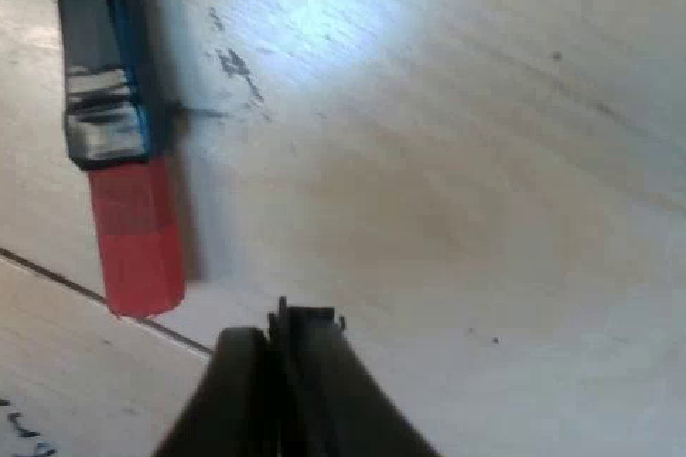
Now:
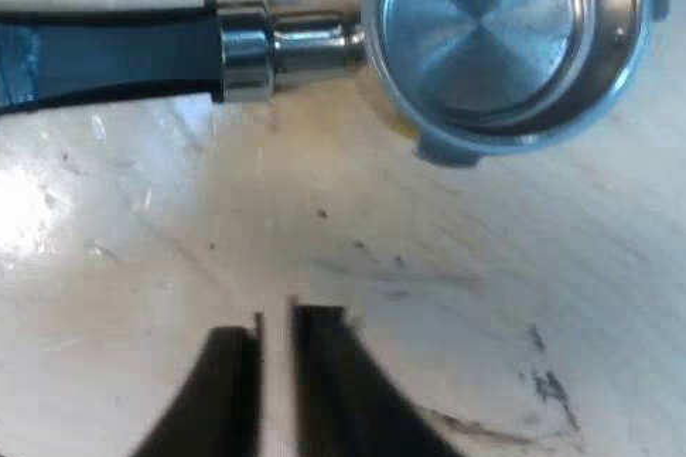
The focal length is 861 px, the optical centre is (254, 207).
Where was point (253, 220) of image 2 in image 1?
out of view
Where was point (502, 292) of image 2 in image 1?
out of view
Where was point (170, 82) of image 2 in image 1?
out of view
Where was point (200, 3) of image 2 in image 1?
out of view
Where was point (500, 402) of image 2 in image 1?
[194, 81]
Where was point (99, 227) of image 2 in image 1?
out of view
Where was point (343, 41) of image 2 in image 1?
out of view
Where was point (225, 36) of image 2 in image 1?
out of view
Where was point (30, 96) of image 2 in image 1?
out of view
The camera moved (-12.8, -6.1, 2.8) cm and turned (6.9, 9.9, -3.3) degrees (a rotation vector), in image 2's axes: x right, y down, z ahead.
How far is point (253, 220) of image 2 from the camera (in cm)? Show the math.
In image 1: out of view, so can't triangulate
Depth by eye ≈ 22.7 cm
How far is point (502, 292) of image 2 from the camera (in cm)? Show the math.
In image 1: out of view, so can't triangulate
Depth by eye ≈ 22.7 cm
